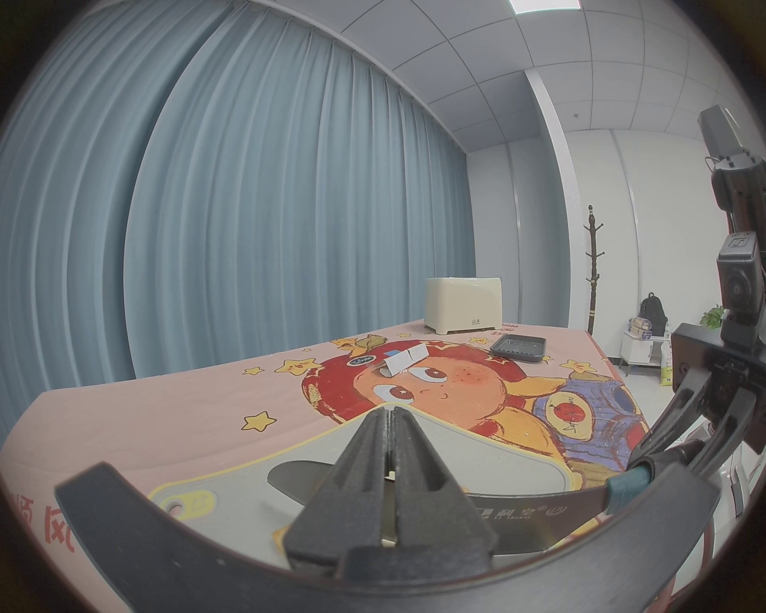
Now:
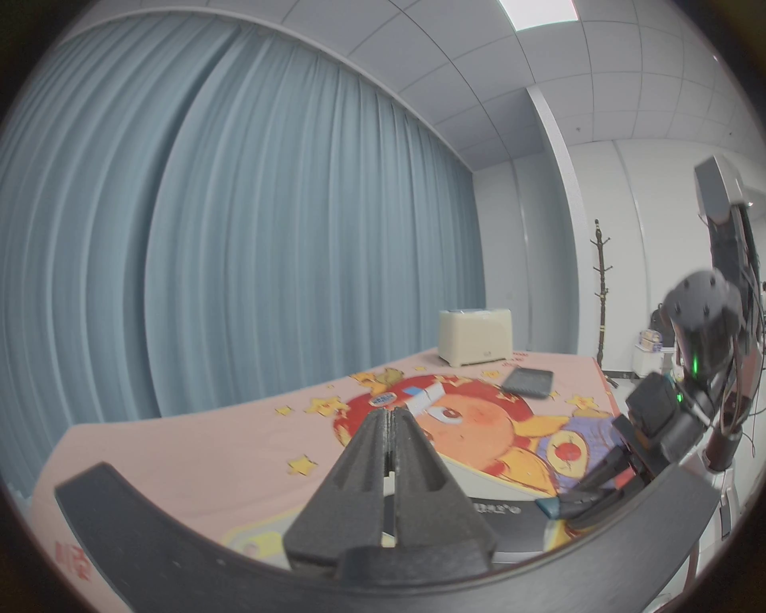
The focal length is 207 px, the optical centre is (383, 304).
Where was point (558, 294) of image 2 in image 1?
[548, 278]
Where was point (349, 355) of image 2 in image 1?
[335, 328]
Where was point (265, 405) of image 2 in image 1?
[235, 366]
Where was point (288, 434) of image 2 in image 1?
[252, 391]
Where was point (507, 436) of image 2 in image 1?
[499, 396]
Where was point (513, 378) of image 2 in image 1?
[503, 343]
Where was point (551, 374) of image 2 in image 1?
[543, 340]
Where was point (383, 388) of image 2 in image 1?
[363, 351]
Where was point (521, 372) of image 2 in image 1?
[511, 339]
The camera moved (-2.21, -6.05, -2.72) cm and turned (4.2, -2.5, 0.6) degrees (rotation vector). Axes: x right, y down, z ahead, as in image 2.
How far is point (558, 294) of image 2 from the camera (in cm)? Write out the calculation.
Same point in image 1: (548, 278)
Lens distortion: too large to triangulate
Depth by eye ≈ 198.9 cm
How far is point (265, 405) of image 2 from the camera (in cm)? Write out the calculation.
Same point in image 1: (235, 366)
Lens distortion: too large to triangulate
Depth by eye ≈ 35.5 cm
